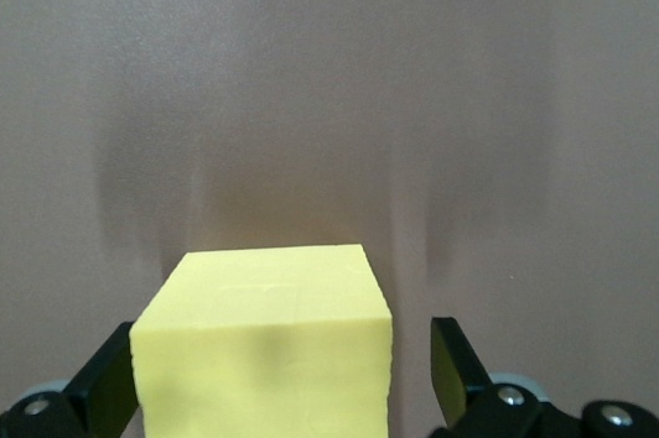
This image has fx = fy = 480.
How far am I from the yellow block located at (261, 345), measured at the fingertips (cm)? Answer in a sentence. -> The Euclidean distance from the gripper fingertips to the yellow block located at (261, 345) is 5.3 cm.
